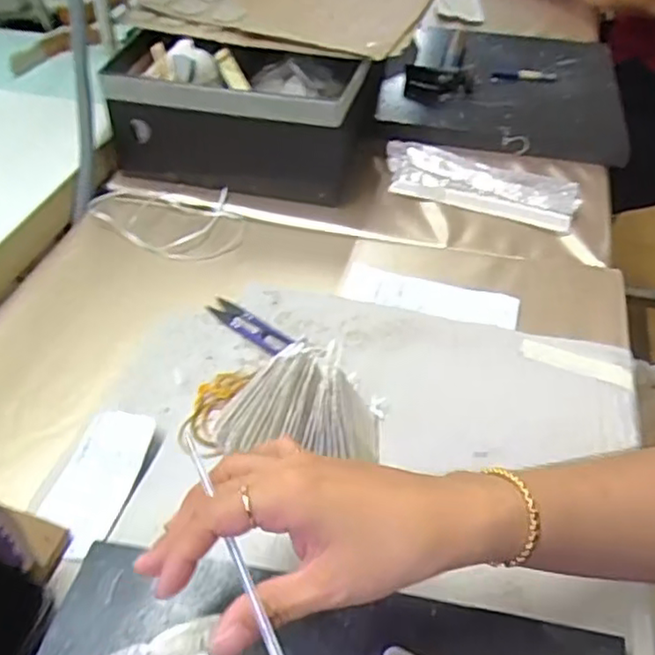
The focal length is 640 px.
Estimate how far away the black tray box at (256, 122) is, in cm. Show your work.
Opposite edges: (100, 83), (372, 120)
Actual size: about 29.3 cm
Size in the image = sqrt((372 - 100)^2 + (120 - 83)^2) = 275 px
Depth = focal length * actual size / size in the image = 640 * 29.3 / 275 = 68.2 cm
